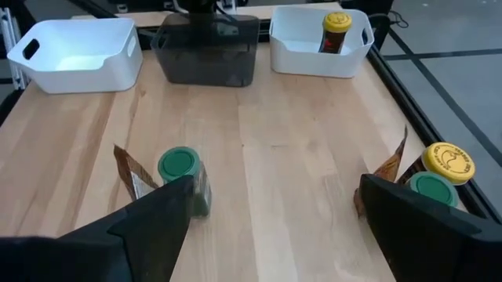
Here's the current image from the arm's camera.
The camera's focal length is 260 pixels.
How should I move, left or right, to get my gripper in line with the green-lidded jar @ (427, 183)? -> Right
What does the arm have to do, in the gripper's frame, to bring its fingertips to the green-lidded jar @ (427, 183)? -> 16.8 cm to the right / 7.5 cm down / 13.2 cm forward
